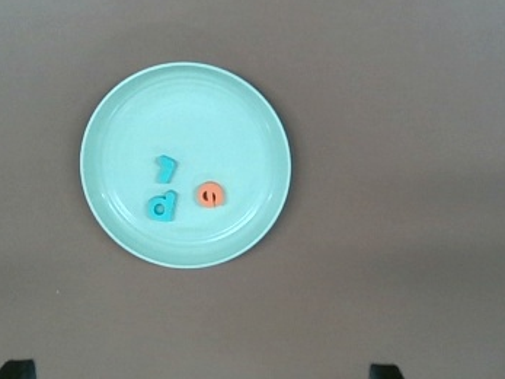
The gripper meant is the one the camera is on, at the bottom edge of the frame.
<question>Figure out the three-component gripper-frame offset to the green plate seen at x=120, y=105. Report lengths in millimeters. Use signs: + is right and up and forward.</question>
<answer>-104, 78, 380</answer>
